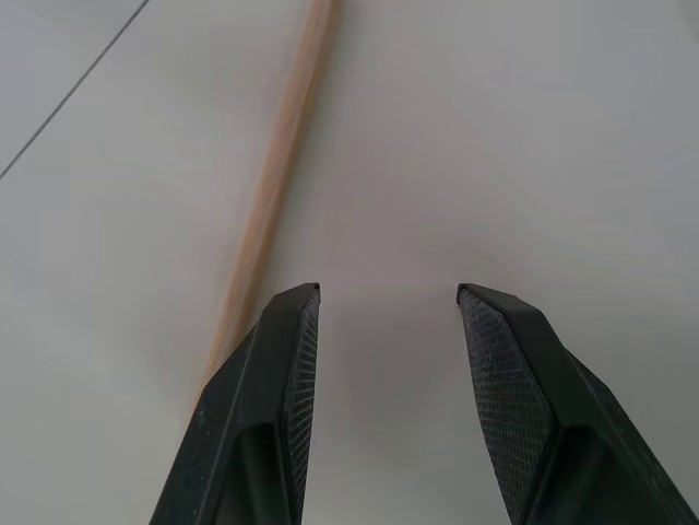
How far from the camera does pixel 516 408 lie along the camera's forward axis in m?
0.069

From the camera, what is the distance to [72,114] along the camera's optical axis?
5.48 inches

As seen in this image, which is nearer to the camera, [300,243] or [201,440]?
[201,440]

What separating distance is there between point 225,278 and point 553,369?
8.0 centimetres

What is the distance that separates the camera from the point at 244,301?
0.362 feet

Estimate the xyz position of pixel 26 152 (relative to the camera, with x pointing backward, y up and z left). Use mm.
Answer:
(-141, 38, 107)

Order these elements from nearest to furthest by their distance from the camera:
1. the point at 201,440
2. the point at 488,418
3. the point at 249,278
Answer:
the point at 201,440, the point at 488,418, the point at 249,278

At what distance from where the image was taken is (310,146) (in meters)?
0.114

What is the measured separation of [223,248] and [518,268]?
7.4 cm

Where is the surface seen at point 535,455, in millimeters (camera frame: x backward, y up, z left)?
(-62, -27, -27)

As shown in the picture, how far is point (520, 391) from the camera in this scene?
0.222ft

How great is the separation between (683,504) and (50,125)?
182mm

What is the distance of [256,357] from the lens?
0.223 ft

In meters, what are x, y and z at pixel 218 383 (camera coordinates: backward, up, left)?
(-0.066, -0.018, 0.020)

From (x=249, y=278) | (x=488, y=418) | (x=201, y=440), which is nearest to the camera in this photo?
(x=201, y=440)

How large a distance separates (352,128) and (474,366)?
67 mm

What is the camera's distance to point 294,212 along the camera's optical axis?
0.112m

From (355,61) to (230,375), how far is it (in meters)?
0.089

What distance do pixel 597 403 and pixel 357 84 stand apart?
93 mm

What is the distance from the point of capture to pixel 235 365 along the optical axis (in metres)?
0.068

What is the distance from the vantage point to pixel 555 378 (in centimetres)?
6.4

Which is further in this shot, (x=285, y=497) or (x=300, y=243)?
(x=300, y=243)

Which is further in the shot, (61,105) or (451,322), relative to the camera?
(61,105)
